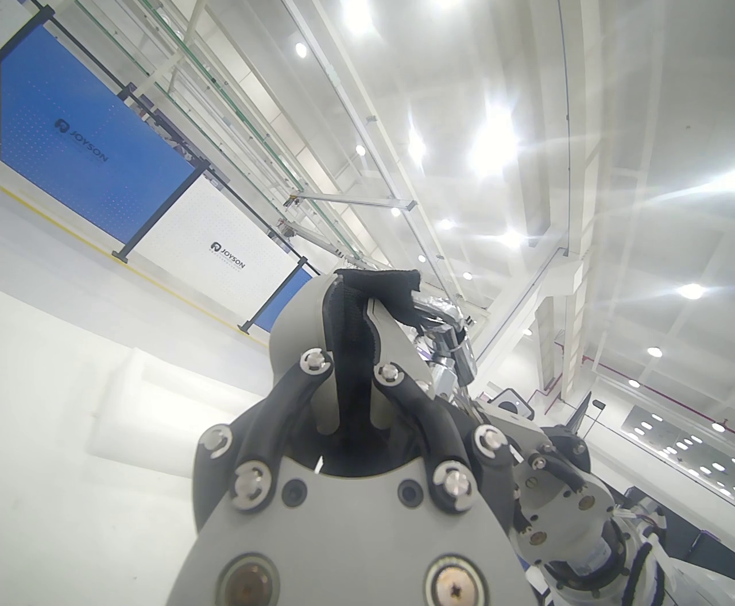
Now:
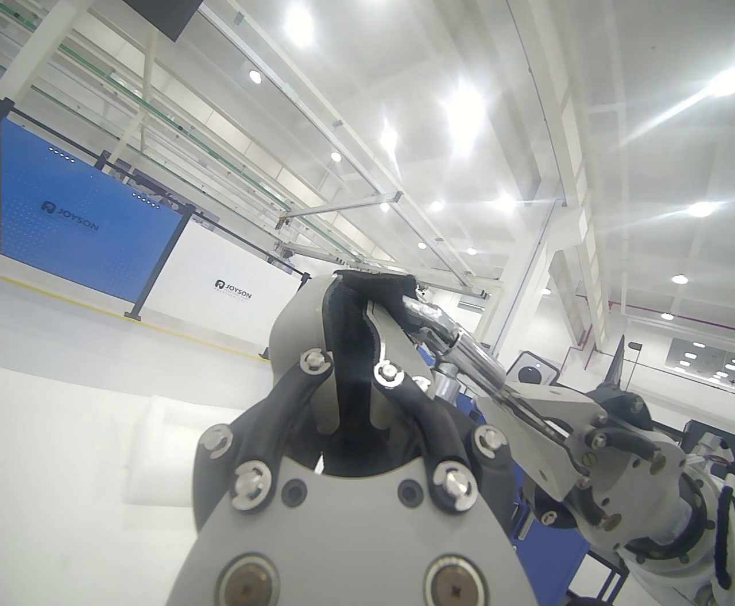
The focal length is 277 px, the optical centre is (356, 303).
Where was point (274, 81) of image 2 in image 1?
[319, 59]
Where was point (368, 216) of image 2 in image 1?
[378, 216]
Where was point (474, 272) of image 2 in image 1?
[465, 296]
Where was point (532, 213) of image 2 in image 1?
[533, 254]
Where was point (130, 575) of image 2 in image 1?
[83, 528]
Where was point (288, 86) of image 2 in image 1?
[332, 68]
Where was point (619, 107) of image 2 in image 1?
[641, 175]
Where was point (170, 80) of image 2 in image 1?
[215, 30]
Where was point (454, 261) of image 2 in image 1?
[449, 282]
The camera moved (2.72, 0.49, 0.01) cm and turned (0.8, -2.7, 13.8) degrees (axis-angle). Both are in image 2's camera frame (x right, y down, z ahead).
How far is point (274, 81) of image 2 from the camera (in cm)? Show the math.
Same point in image 1: (319, 59)
Lens distortion: too large to triangulate
Depth ≈ 364.0 cm
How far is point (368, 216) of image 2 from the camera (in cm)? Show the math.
Same point in image 1: (378, 216)
Lens distortion: small
Without the rotation = (378, 216) rotated by (-0.8, 2.7, -13.8) degrees = (370, 216)
Shift in x = 370 - 368 = 2 px, too small to triangulate
Depth ≈ 614.9 cm
